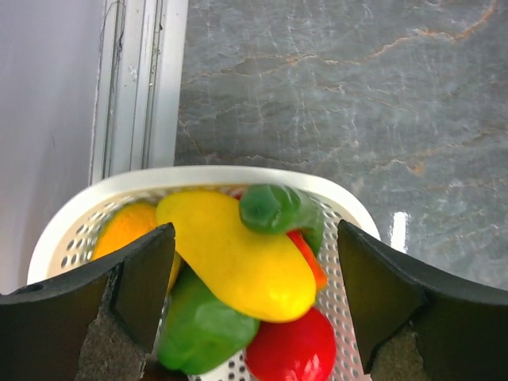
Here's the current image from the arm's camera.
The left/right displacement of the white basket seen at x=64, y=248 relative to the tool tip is 121mm to the left.
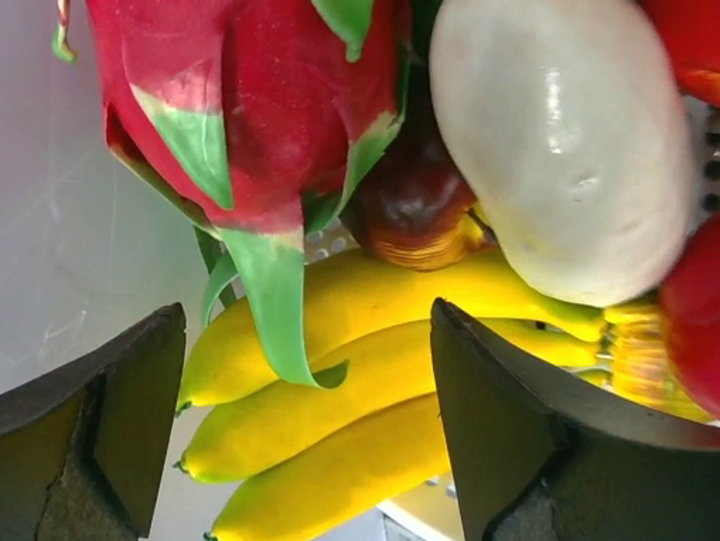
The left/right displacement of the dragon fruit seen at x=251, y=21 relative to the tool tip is 12mm to the left.
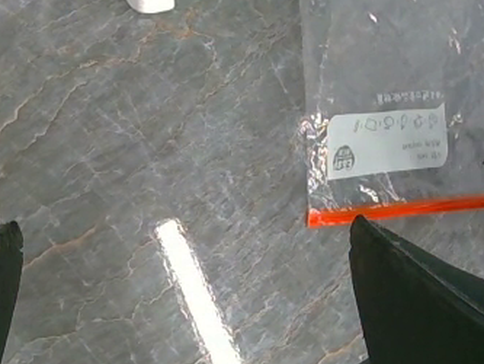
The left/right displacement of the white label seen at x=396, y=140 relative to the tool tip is 184mm to the right.
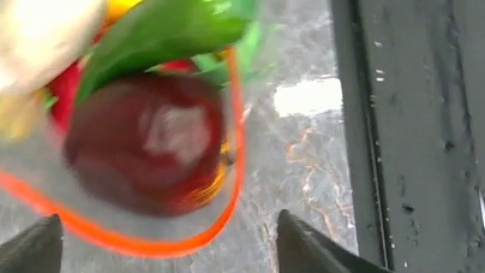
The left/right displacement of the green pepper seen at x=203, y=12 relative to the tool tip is 13mm to the right.
